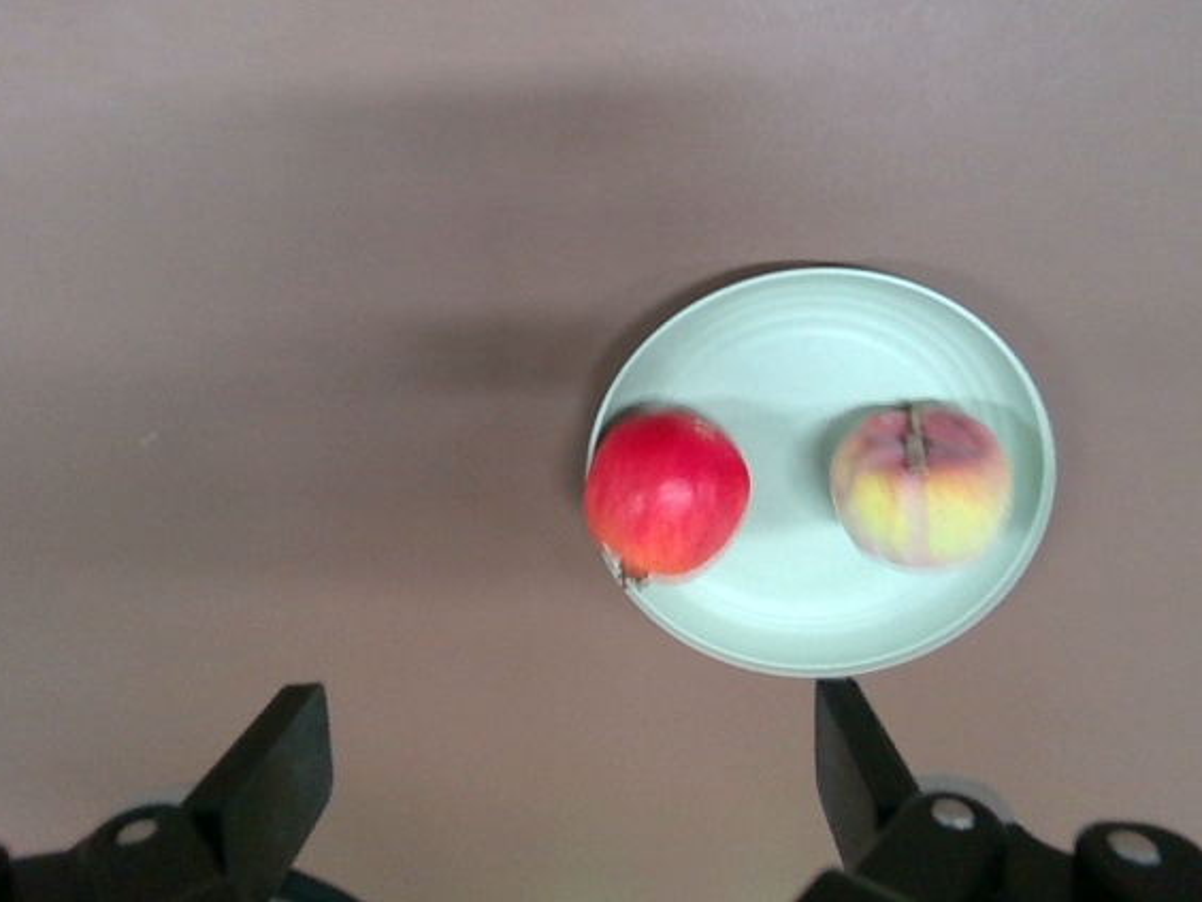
Is the peach @ column 923, row 470 narrow enough to be grasped by fingers that can open only to 1.5 in?
a) No
b) Yes
a
When the peach @ column 923, row 470 is moved to the round red pomegranate @ column 668, row 485, does it go right or left in the photo?
a) left
b) right
a
Express, in the camera's frame, the shift needed to bring the pale green plate @ column 785, row 352 to the location of the round red pomegranate @ column 668, row 485: left/right, up/down, forward/back.
a) 2.4 in right; 2.4 in up; 1.7 in back
b) 2.4 in left; 2.4 in down; 1.7 in back
c) 2.4 in left; 2.4 in up; 1.7 in back
d) 2.4 in right; 2.4 in down; 1.7 in back
b
If the gripper fingers can only open to 5 in, is the round red pomegranate @ column 668, row 485 too wide to fit between them?
a) Yes
b) No
b
